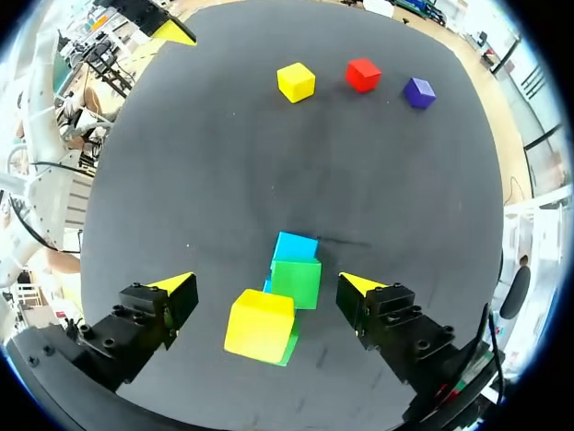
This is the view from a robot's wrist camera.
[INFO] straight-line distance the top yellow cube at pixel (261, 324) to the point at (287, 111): 197 millimetres
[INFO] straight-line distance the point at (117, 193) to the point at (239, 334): 247 millimetres
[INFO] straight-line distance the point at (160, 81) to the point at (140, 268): 282 millimetres
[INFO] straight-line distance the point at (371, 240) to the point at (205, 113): 229 millimetres
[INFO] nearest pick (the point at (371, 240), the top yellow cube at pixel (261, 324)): the top yellow cube at pixel (261, 324)
